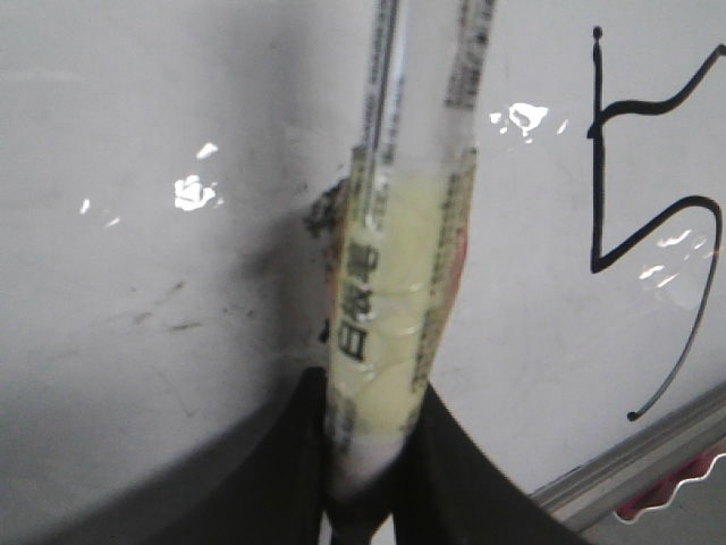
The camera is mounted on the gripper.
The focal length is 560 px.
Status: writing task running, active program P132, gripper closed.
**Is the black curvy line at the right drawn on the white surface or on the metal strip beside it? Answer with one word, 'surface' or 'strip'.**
surface

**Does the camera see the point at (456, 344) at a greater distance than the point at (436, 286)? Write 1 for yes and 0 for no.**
1

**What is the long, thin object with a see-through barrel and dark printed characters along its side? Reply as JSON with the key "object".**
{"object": "marker"}

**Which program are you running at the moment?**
I'm running program P132.

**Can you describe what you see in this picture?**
A pen-shaped object with dark printed characters is held in front of a glossy white surface that has a black line drawn on it and a metal edge at the lower right.

